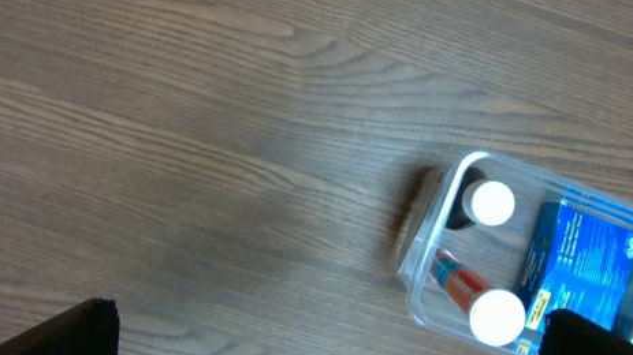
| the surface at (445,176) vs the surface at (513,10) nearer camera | The surface at (445,176). |
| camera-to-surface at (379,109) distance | 40.0 centimeters. |
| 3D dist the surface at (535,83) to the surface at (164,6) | 34.5 centimeters. |
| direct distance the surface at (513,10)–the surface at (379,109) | 15.9 centimeters. |
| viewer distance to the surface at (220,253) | 39.6 centimeters. |
